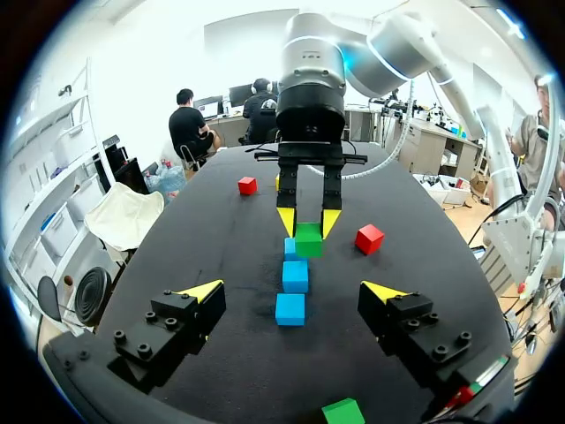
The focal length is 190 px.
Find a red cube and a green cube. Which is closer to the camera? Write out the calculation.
Red cube: at (369, 238), depth ≈ 25.0 cm
Green cube: at (309, 234), depth ≈ 21.5 cm
Compare the depths: 21.5 < 25.0
Closer to the camera: green cube
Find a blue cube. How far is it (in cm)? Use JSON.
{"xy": [291, 305], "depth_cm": 18.3}
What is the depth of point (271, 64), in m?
2.132
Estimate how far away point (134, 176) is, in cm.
120.9
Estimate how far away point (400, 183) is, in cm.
43.2
